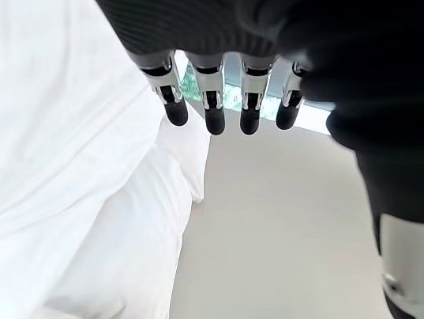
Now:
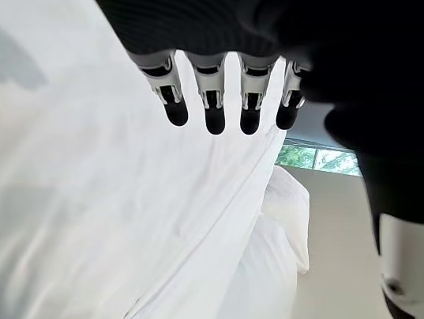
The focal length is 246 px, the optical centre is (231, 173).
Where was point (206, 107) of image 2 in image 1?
on the gripper
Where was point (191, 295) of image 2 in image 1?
[52, 227]
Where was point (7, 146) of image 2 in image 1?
out of view
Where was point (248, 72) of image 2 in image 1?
on the gripper
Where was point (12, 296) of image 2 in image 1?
out of view
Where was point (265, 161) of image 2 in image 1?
hidden
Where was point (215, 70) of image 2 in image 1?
on the gripper
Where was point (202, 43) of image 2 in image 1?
on the gripper
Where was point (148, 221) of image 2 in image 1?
out of view
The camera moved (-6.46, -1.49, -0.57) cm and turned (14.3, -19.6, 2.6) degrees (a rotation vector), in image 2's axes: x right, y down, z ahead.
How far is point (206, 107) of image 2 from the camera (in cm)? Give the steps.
In image 1: it moves with the camera, so can't triangulate
Estimated depth ≈ 15.6 cm
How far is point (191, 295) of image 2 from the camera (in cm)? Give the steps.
In image 1: (52, 227)
Lens distortion: small
Corrected for the turn = (52, 227) rotated by (-14.3, 19.6, -2.6) degrees = (153, 288)
Shift in x = 153 − 191 = -38 px
Pixels from centre = 153 − 231 = -78 px
Depth = (focal length × move right − pixels from centre × move ahead) ÷ shift = (246 × (-6.46) − (-78) × (-0.57)) ÷ (-38) = (-1589.16 − 44.46) ÷ (-38) = -1633.62 ÷ (-38) = 43.0 cm
